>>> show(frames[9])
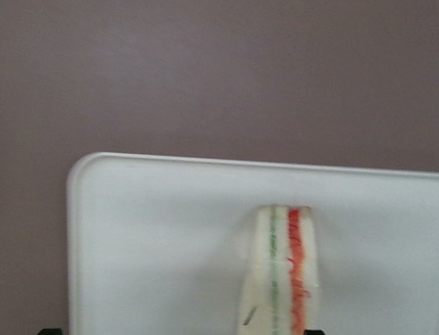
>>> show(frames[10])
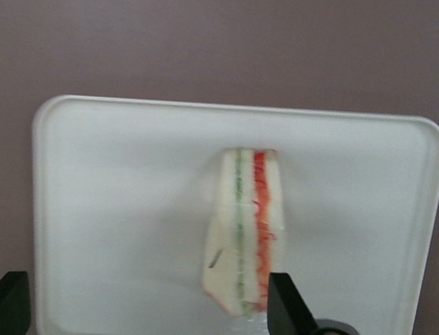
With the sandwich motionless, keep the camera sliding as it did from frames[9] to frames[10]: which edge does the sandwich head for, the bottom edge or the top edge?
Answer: The top edge.
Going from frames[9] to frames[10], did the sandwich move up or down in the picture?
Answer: Up.
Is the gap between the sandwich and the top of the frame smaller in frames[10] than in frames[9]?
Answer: Yes.
